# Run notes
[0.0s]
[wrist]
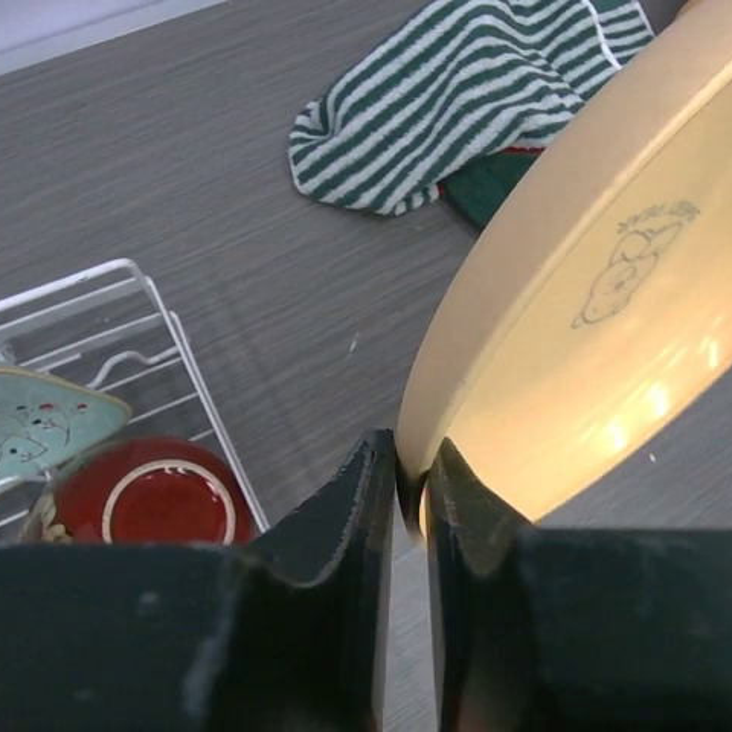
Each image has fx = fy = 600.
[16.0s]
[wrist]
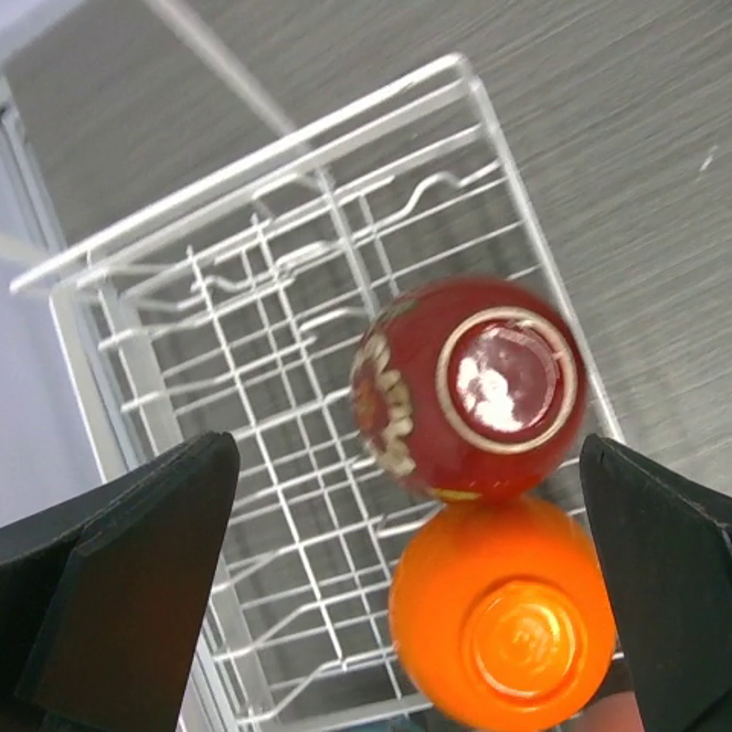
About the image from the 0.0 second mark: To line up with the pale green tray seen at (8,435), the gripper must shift left.
